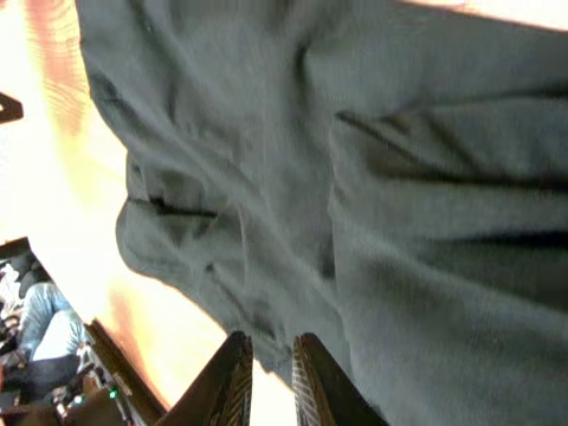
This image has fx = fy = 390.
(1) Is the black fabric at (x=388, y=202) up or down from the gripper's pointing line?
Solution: up
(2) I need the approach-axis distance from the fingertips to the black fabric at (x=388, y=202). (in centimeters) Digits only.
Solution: 4.7
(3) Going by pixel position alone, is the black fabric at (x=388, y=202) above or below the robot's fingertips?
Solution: above
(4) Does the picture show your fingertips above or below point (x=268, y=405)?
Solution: above
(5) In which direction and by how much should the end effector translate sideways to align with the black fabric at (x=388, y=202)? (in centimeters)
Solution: 3.9 to the right
